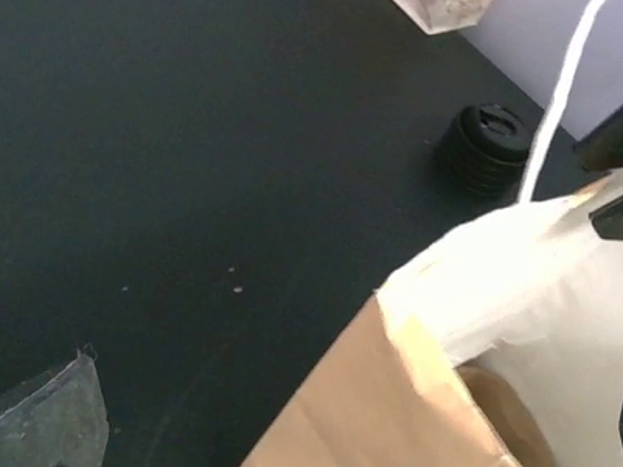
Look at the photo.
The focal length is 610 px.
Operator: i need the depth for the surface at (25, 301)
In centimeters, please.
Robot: Close to 41.2 cm.
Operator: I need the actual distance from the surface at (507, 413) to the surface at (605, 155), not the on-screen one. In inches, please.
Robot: approx 9.3 in
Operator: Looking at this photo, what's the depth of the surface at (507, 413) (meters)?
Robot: 0.431 m.
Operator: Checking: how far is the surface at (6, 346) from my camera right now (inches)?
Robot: The camera is 15.4 in from the surface at (6, 346).
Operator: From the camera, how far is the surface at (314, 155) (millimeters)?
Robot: Around 575 mm.
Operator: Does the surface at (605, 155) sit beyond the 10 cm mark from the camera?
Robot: yes
